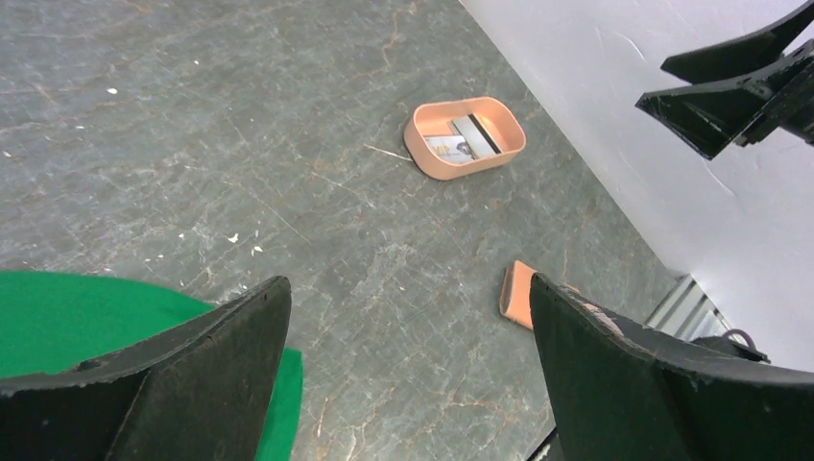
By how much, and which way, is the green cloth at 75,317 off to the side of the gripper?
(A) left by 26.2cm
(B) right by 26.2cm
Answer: A
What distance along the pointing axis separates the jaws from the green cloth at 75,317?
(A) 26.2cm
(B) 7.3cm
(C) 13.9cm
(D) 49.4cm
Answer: B
